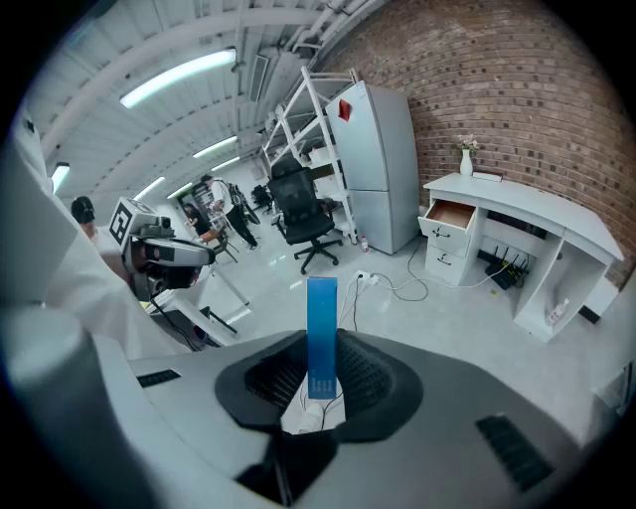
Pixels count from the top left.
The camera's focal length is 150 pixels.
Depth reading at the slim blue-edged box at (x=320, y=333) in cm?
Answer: Approximately 10 centimetres
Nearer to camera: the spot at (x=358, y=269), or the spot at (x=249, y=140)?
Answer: The spot at (x=358, y=269)
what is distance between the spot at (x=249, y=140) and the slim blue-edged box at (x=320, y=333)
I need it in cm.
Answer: Approximately 695 centimetres
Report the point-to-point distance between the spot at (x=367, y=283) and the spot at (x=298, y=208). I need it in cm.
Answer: Approximately 121 centimetres
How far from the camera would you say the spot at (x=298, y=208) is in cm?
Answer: Approximately 184 centimetres
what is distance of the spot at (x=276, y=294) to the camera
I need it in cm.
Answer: Approximately 169 centimetres
